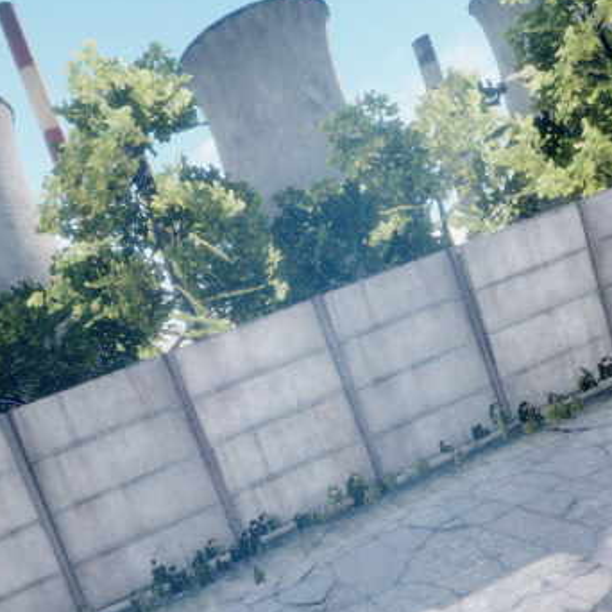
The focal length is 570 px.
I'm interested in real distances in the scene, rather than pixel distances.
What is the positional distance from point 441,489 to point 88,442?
606 cm

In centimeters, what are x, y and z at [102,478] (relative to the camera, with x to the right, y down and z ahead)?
(-351, 300, 937)

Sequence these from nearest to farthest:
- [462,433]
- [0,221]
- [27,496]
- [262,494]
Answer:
[27,496] → [262,494] → [462,433] → [0,221]

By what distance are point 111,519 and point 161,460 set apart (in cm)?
131

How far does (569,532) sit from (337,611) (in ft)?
9.81

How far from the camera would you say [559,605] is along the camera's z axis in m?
5.58

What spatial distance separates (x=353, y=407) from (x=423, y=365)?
1625 millimetres

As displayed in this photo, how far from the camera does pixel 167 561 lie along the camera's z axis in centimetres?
944

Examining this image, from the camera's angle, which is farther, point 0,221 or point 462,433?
point 0,221

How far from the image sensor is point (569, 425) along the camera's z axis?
34.1ft

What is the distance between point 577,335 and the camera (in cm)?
1216

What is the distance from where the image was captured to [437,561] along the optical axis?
7190 millimetres

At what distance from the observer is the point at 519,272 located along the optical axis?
11.8m

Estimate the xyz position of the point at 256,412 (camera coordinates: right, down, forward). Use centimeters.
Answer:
(-91, 198, 1024)

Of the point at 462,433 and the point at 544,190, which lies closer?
the point at 462,433

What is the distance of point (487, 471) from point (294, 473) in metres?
3.35

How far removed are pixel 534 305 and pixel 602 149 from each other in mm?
7073

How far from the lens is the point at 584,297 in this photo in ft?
40.1

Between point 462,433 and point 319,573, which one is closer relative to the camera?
point 319,573

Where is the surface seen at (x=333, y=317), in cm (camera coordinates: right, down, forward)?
(49, 28, 1077)

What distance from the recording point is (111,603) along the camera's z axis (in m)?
9.08

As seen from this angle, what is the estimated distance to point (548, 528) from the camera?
23.4 feet

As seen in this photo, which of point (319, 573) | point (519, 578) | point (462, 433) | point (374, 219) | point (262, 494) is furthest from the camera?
point (374, 219)
